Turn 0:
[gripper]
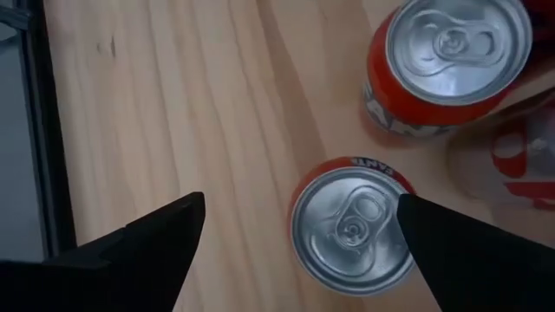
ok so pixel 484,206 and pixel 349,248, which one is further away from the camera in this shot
pixel 484,206

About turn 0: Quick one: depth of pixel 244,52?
263 mm

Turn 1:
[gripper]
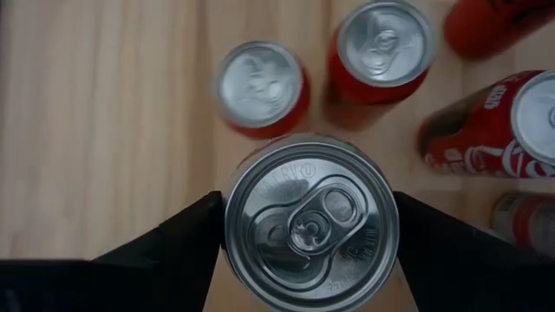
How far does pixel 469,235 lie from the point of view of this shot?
70 mm

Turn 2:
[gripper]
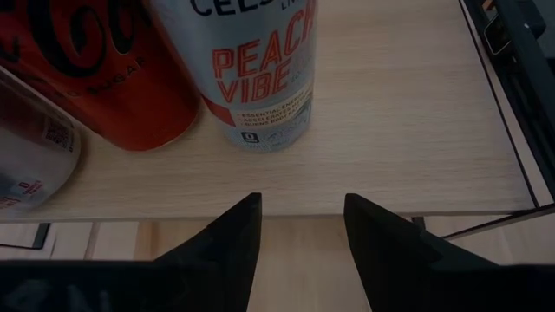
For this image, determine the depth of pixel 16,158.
134 mm

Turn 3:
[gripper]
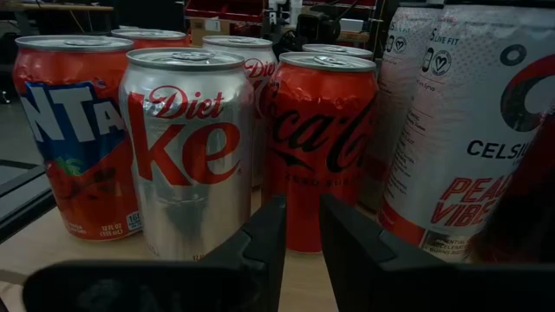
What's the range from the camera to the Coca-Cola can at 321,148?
149 mm

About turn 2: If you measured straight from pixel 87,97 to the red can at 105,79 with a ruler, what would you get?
13 mm

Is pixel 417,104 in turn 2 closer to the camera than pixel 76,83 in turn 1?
yes

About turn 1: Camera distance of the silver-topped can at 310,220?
88 mm

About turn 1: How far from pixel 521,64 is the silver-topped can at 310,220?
303 mm

